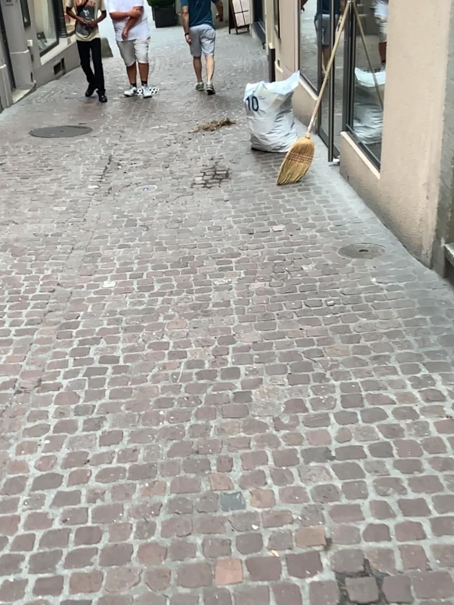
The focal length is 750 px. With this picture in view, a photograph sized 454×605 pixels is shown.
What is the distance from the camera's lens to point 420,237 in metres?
4.19

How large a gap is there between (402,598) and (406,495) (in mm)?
438

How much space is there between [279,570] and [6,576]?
2.65 feet

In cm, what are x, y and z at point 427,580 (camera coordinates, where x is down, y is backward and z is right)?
(77, -206, 55)

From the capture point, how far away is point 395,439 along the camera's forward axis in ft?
8.83

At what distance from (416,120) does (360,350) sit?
1.45 metres

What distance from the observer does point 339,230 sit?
194 inches

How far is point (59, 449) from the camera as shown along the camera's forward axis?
2.79m

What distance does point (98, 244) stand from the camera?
4.94m

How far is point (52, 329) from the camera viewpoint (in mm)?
3795

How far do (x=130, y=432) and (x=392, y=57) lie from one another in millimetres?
2846

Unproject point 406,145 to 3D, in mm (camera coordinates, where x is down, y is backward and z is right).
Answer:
(-892, -4352, 1020)

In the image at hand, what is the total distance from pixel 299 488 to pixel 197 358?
1063 mm

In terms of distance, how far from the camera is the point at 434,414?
2.82 meters

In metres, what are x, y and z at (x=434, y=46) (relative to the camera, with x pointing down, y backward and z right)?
(-1.22, -3.66, 0.99)

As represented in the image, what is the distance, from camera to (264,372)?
10.6ft

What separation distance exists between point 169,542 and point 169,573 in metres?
0.14

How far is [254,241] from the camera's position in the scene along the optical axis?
4819 millimetres
